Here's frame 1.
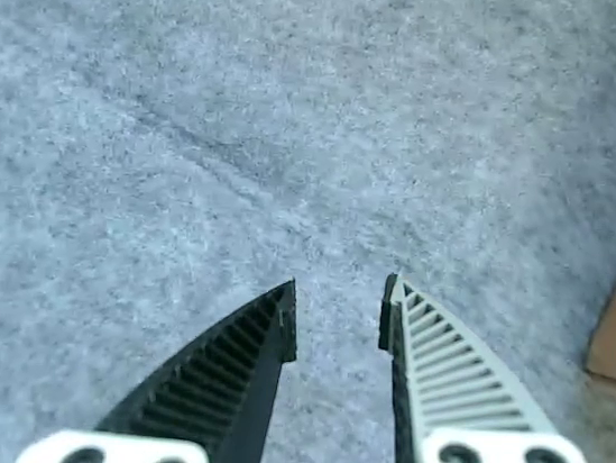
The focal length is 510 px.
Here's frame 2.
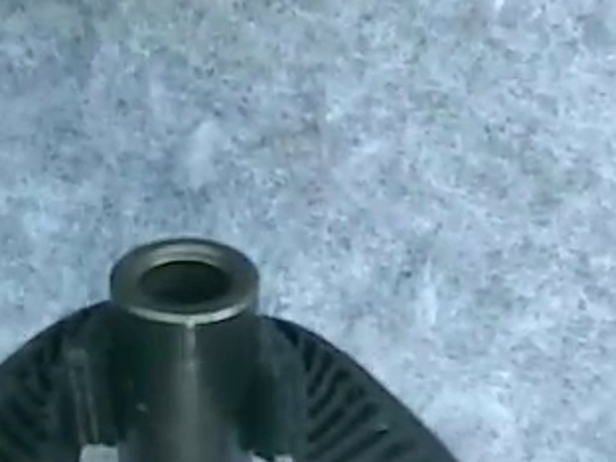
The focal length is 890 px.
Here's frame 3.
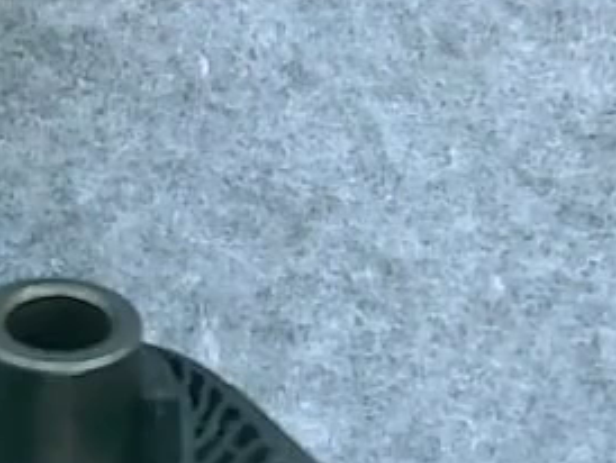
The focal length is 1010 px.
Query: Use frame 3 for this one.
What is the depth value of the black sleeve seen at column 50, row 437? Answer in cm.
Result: 10.7 cm
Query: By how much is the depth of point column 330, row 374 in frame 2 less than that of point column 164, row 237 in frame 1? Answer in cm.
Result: 4.3 cm
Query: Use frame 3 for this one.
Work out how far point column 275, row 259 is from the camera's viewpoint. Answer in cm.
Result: 17.9 cm
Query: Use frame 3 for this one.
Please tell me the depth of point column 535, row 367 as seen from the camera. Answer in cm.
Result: 17.8 cm
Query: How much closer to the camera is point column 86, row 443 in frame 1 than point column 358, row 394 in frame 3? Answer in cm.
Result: 10.0 cm
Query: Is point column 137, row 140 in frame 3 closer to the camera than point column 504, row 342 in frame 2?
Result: No
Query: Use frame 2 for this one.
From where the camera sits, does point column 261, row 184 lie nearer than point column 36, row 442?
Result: No
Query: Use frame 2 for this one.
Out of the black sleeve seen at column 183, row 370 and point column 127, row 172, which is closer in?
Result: The black sleeve seen at column 183, row 370
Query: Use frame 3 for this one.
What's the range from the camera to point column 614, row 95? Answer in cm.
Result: 18.5 cm
